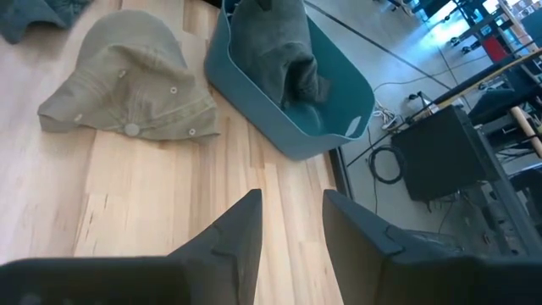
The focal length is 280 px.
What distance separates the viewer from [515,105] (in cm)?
243.0

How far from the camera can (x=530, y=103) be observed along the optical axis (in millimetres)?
2426

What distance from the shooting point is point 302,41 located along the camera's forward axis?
39.3 centimetres

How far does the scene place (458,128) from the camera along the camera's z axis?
203.4 cm

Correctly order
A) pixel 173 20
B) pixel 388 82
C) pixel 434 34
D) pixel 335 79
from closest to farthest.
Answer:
pixel 173 20
pixel 335 79
pixel 388 82
pixel 434 34

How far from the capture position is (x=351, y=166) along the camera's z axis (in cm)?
202.1

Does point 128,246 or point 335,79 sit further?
point 335,79

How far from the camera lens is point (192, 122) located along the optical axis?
340mm

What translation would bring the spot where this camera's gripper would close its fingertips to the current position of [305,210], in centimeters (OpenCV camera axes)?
(4.8, 7.2, 33.4)

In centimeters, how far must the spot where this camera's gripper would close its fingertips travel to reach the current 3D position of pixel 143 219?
25.1

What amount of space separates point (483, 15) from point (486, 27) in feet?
0.79

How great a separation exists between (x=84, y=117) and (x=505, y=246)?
2.86 m

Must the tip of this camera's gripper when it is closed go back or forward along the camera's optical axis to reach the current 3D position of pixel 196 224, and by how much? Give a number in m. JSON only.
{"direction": "forward", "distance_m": 0.225}

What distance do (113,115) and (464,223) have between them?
2947mm

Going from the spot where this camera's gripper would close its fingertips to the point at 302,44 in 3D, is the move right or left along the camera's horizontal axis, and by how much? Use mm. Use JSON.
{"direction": "right", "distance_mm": 37}

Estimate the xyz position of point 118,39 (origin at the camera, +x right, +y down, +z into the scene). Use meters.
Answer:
(-0.169, -0.128, 0.305)

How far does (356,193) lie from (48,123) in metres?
1.87

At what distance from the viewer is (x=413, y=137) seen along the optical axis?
2333 mm

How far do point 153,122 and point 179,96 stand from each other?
4.3 cm

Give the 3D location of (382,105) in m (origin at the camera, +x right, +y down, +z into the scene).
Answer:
(1.119, -0.480, 2.703)

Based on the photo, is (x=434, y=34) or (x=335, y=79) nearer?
(x=335, y=79)

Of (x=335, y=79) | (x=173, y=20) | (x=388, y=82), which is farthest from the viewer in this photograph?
(x=388, y=82)

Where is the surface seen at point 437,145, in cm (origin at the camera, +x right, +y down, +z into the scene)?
(133.0, -6.9, 215.3)

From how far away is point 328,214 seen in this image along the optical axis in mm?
98

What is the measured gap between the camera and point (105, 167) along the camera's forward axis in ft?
1.00

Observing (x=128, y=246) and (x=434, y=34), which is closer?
(x=128, y=246)

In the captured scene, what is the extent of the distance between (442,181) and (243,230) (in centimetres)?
243.2
